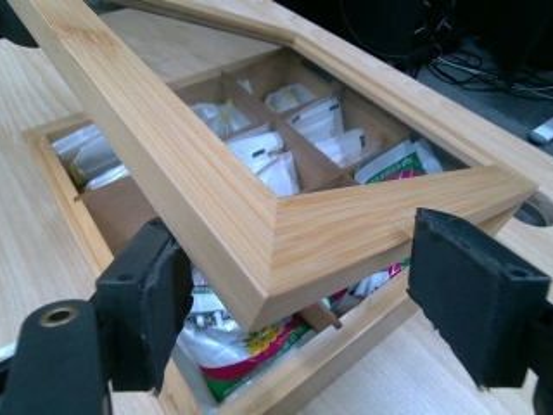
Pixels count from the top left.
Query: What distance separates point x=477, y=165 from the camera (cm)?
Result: 24.6
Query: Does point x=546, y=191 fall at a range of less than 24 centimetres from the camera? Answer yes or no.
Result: No.
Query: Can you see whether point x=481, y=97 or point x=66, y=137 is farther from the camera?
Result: point x=481, y=97
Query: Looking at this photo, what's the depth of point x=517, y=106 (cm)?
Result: 165.0
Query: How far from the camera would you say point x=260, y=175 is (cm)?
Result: 24.8
